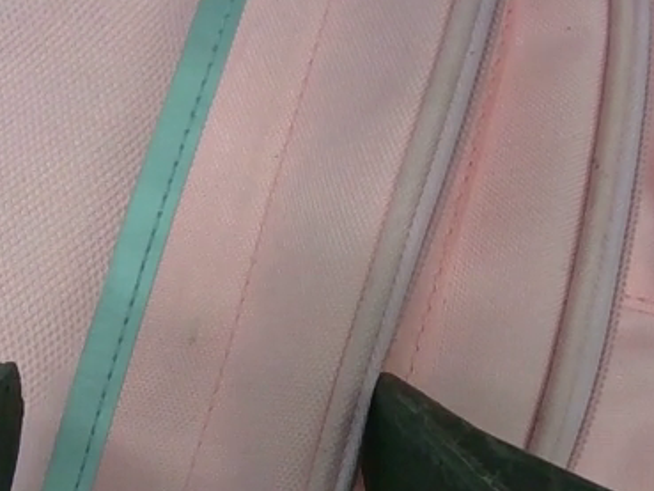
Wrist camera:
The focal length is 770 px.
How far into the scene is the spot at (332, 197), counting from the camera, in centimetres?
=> 15.5 cm, roughly.
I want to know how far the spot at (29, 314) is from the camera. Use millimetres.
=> Roughly 175 mm from the viewpoint.
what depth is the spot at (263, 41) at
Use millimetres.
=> Maybe 165 mm.
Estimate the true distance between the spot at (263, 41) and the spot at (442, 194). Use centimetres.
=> It comes to 4.9 cm.
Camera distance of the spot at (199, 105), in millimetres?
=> Somewhere near 161 mm.
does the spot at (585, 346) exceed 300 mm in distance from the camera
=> No
